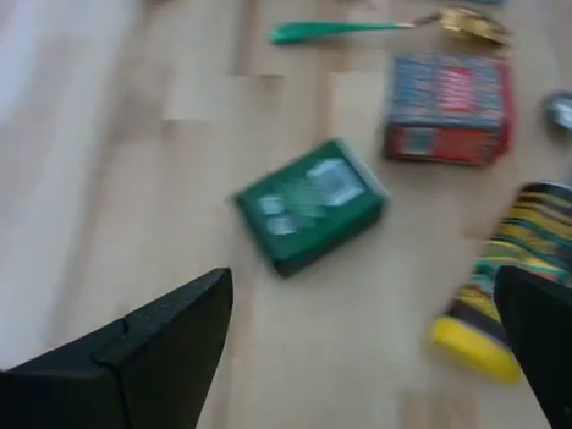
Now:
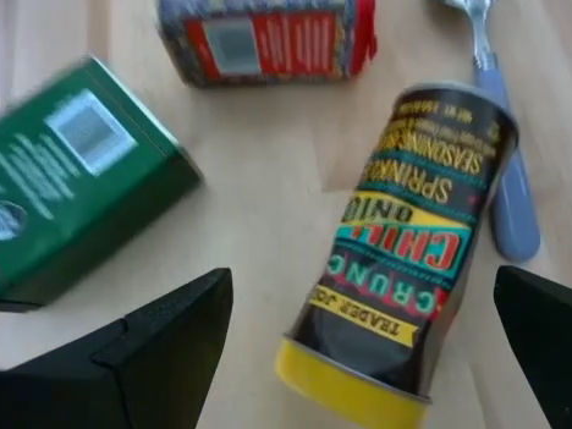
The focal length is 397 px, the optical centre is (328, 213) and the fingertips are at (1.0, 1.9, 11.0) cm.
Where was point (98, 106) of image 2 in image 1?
[342, 168]
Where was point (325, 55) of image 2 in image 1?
[475, 152]
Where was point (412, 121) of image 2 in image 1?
[534, 204]
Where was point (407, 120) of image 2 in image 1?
[531, 203]
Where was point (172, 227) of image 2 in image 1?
[360, 245]
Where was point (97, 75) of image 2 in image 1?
[341, 149]
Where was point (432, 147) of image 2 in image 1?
[545, 221]
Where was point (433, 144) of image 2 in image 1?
[546, 220]
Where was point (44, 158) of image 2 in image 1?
[310, 193]
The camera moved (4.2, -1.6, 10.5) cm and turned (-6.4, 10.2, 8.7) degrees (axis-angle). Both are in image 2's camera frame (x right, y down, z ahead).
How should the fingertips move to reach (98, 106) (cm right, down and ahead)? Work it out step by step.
Same point in image 1: (342, 168)
Lens distortion: small
Without the rotation = (342, 168) rotated by (6.4, -10.2, -8.7) degrees = (260, 125)
Disparity in x = 260 - 98 = 162 px
Pixels from centre = 260 - 328 = -68 px
Depth = (focal length × move right - pixels from centre × move ahead) / disparity = (397 × 4.2 - (-68) × 10.5) / 162 = (1667.4 - (-714)) / 162 = 2381.4 / 162 = 14.7 cm
Right of the camera = (x - centre x) × depth / focal length = (98 - 328) × 14.7 / 397 = -8.5 cm
Down from the camera = (y - centre y) × depth / focal length = (106 - 213) × 14.7 / 397 = -4.0 cm
Offset = (right, down, depth) - fingertips = (-8.5, -4.0, 14.7) - (1.0, 1.9, 11.0) = (-9.5, -5.9, 3.7) cm
If I closed now, would that point be between the fingertips? no
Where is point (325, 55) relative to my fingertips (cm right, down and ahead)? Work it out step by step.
Same point in image 1: (475, 152)
Lens distortion: small
Without the rotation = (475, 152) rotated by (6.4, -10.2, -8.7) degrees = (388, 94)
Disparity in x = 388 - 325 = 63 px
Pixels from centre = 388 - 328 = 60 px
Depth = (focal length × move right - pixels from centre × move ahead) / disparity = (397 × 4.2 - 60 × 10.5) / 63 = (1667.4 - 630) / 63 = 1037.4 / 63 = 16.5 cm
Right of the camera = (x - centre x) × depth / focal length = (325 - 328) × 16.5 / 397 = -0.1 cm
Down from the camera = (y - centre y) × depth / focal length = (55 - 213) × 16.5 / 397 = -6.6 cm
Offset = (right, down, depth) - fingertips = (-0.1, -6.6, 16.5) - (1.0, 1.9, 11.0) = (-1.1, -8.5, 5.5) cm
If I closed now, would that point be between the fingertips? no
